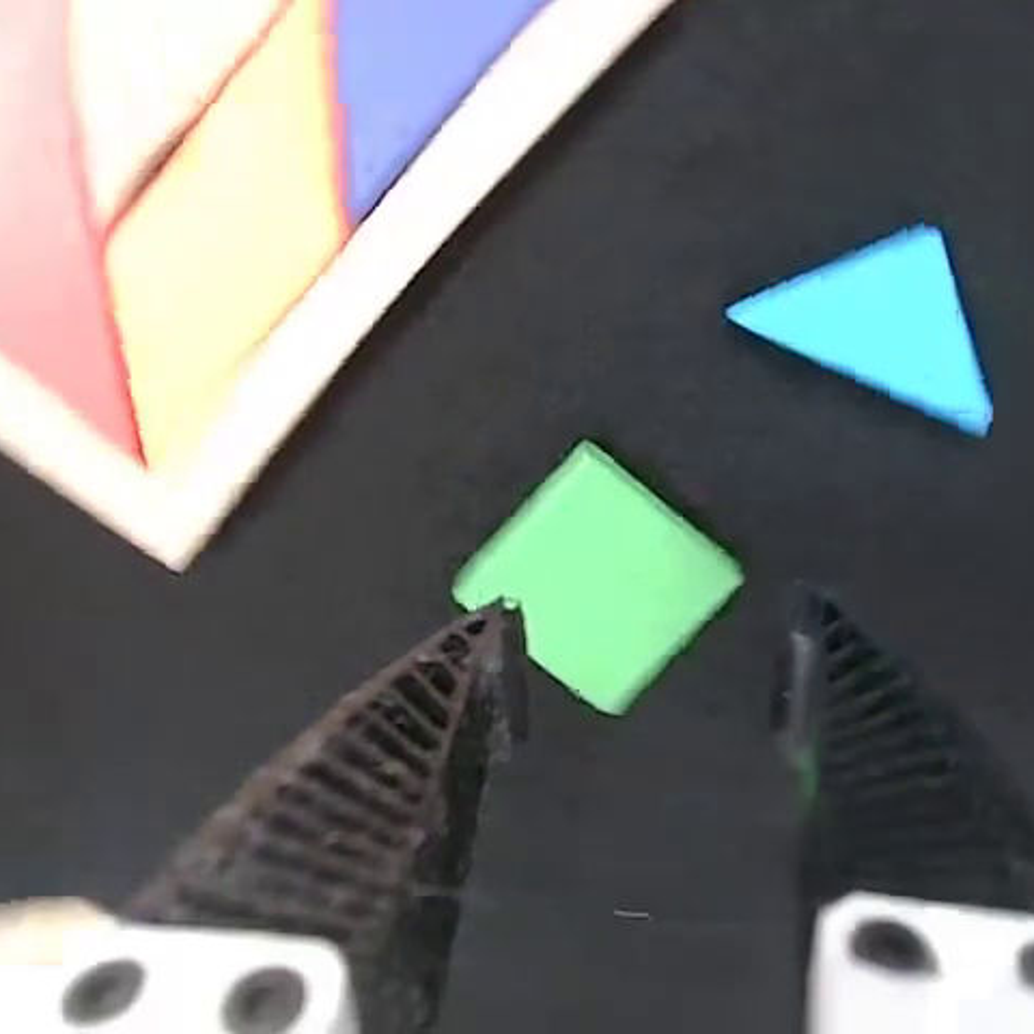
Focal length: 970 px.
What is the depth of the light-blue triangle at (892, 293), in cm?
14.8
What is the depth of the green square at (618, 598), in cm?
17.1
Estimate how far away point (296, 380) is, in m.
0.158
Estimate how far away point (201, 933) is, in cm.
7.7
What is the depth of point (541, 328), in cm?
16.0
